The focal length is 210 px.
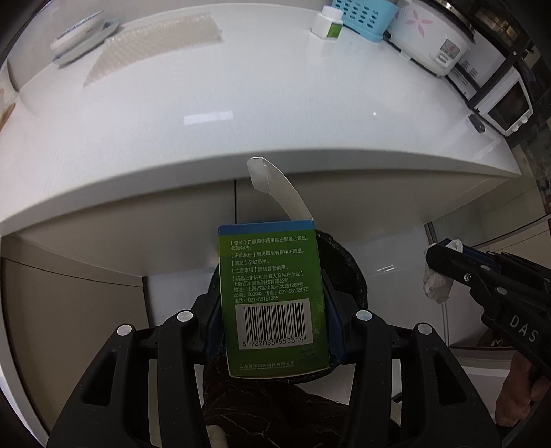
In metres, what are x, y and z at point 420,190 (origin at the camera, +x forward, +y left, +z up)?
(0.387, -0.329, 0.080)

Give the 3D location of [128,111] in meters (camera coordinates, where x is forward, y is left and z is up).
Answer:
(0.152, 0.145, 0.115)

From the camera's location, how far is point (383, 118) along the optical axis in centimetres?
20.2

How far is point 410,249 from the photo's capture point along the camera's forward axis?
44.90 inches

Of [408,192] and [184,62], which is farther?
[408,192]

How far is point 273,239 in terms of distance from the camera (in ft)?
0.320

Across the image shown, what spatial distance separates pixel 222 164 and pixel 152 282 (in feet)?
2.971

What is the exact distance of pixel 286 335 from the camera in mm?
83

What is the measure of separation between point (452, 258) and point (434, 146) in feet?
0.653

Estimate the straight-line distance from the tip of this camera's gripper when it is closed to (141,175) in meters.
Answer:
0.131

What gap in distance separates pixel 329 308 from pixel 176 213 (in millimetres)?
254

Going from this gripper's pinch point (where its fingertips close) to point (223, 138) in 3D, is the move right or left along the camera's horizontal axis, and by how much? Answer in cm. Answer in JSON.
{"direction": "left", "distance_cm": 3.9}

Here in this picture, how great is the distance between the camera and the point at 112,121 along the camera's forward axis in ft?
0.481

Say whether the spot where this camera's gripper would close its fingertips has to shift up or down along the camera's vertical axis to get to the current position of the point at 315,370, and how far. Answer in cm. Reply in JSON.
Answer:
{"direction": "down", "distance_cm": 3.0}

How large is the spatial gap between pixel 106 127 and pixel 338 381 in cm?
121.3

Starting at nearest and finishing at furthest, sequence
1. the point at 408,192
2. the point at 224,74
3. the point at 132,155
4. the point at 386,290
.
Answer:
the point at 132,155 < the point at 224,74 < the point at 408,192 < the point at 386,290

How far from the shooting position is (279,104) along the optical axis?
178mm

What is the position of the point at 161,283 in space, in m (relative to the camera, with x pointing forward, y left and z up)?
(0.851, 0.514, -0.261)

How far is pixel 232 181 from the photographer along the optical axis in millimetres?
231

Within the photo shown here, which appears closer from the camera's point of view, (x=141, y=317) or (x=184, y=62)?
(x=184, y=62)

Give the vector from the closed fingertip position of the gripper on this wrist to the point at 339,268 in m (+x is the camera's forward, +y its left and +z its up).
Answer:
(0.257, -0.127, -0.045)

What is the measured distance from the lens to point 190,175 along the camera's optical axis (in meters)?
0.164

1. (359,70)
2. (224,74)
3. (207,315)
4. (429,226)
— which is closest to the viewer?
(207,315)

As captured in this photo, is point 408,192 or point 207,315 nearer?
point 207,315

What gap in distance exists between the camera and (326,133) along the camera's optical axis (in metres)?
0.175

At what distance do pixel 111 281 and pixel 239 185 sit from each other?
592 millimetres

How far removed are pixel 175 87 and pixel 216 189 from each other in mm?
129
